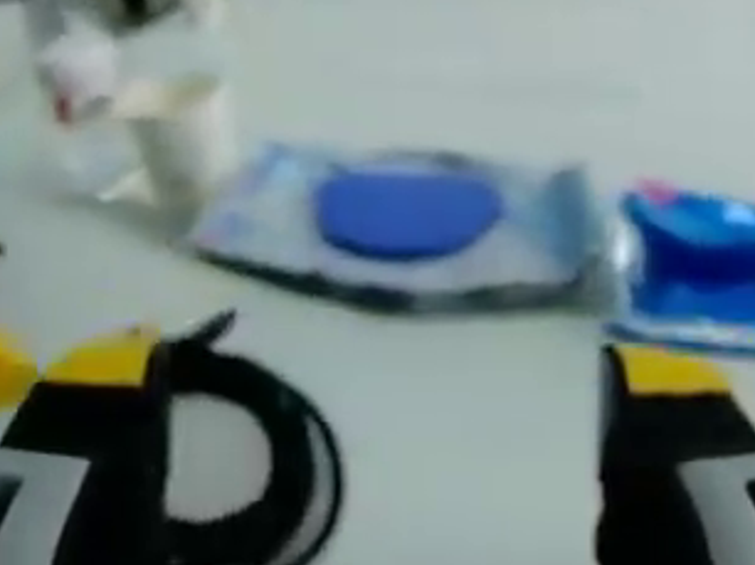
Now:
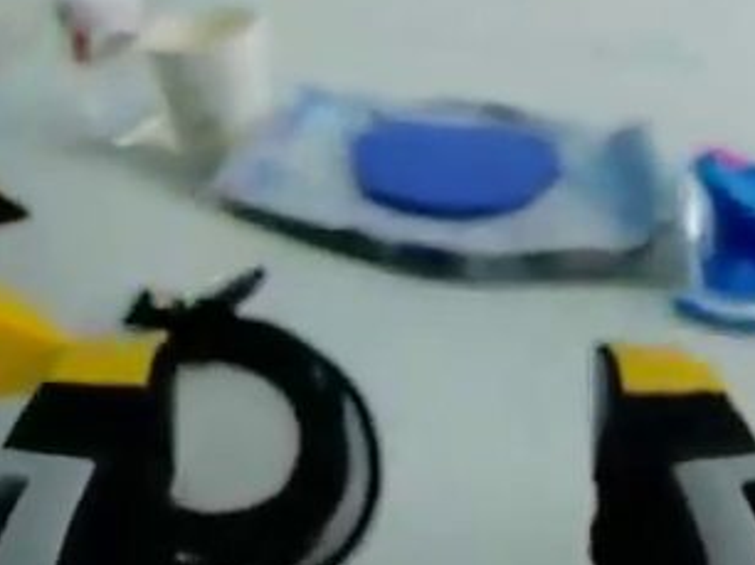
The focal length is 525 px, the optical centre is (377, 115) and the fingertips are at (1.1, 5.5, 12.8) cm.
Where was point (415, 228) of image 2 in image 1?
[370, 270]
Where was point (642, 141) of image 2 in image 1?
[579, 181]
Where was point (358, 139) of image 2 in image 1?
[321, 189]
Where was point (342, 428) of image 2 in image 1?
[308, 449]
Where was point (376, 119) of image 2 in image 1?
[335, 171]
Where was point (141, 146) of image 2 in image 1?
[122, 201]
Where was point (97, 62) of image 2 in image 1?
[78, 124]
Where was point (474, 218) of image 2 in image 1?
[423, 259]
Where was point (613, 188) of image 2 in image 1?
[550, 227]
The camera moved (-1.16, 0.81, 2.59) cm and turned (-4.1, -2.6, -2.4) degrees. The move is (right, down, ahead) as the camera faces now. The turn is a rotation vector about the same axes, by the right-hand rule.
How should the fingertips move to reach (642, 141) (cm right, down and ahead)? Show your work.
In image 1: (579, 181)
Lens distortion: too large to triangulate
Depth ≈ 23.8 cm
Right of the camera ≈ 13.2 cm
Down from the camera ≈ 1.3 cm
Offset = (right, down, depth) − fingertips = (13.2, 1.3, 23.8) − (1.1, 5.5, 12.8) = (12.1, -4.2, 11.0) cm
Is that point where the fingertips would close? no
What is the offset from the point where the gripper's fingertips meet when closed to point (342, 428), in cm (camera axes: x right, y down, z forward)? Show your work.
In image 1: (308, 449)
Lens distortion: too large to triangulate
Depth ≈ 14.6 cm
Right of the camera ≈ -1.1 cm
Down from the camera ≈ 10.0 cm
Offset = (right, down, depth) − fingertips = (-1.1, 10.0, 14.6) − (1.1, 5.5, 12.8) = (-2.2, 4.5, 1.8) cm
Is that point where the fingertips would close? no
